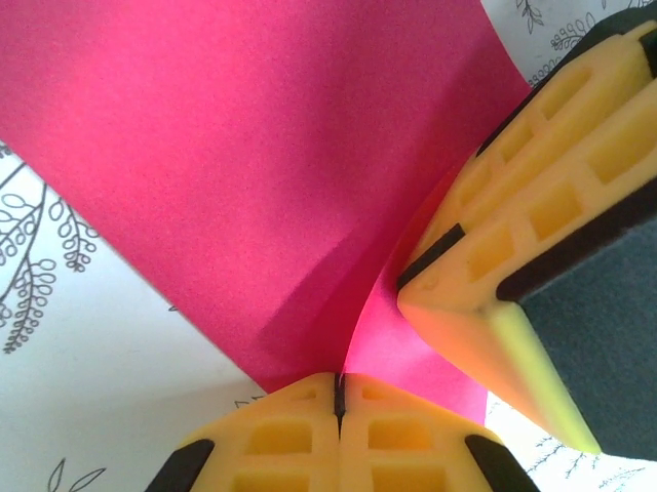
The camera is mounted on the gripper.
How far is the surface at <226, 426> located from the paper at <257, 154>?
2.0 inches
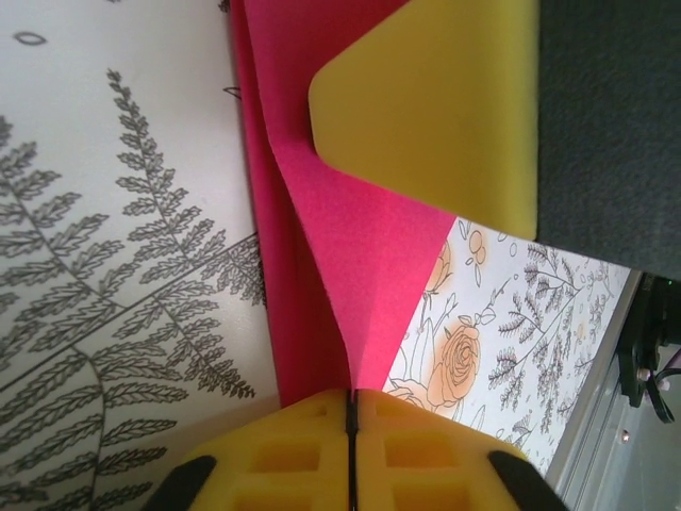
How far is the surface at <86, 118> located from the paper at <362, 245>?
2.2 inches
